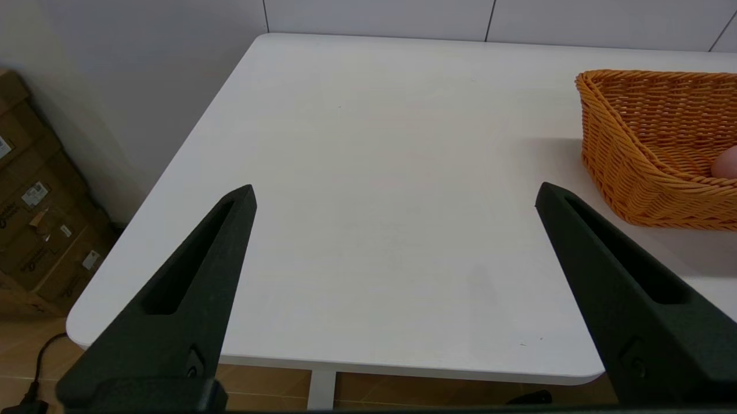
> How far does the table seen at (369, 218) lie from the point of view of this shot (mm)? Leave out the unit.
370
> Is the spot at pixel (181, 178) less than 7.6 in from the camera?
nope
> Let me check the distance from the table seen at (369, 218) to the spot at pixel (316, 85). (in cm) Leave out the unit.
27.5
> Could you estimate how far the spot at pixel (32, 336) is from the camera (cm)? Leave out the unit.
98.4
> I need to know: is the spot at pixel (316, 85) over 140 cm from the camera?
nope
